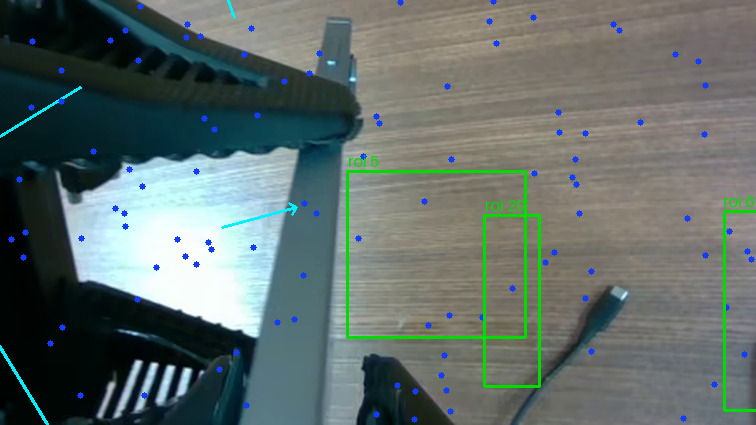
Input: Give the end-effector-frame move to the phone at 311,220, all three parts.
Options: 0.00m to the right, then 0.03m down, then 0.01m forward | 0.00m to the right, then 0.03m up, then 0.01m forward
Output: 0.00m to the right, then 0.03m up, then 0.01m forward
